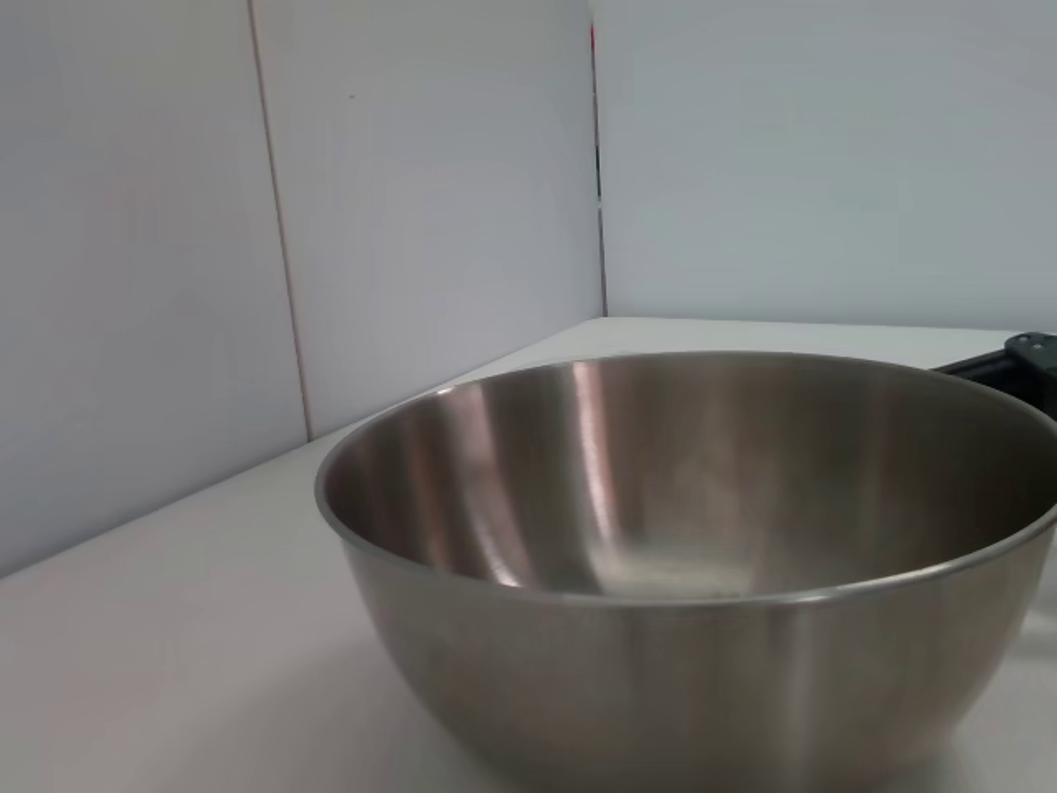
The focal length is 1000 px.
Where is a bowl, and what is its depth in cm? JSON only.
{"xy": [692, 562], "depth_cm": 40.8}
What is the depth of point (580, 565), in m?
0.410
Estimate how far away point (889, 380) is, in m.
0.360
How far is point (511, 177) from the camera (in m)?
0.791
